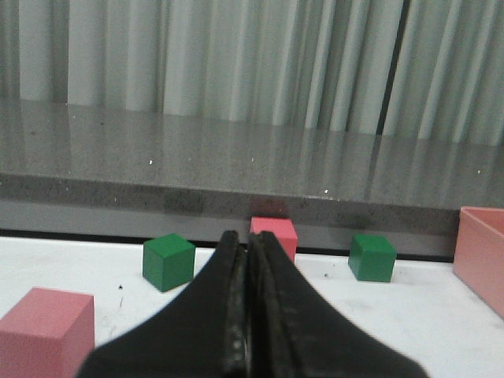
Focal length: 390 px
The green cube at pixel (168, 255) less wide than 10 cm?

Yes.

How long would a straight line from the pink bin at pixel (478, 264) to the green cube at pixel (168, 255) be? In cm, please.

About 42.4 cm.

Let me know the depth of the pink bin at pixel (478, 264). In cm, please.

About 54.4 cm.

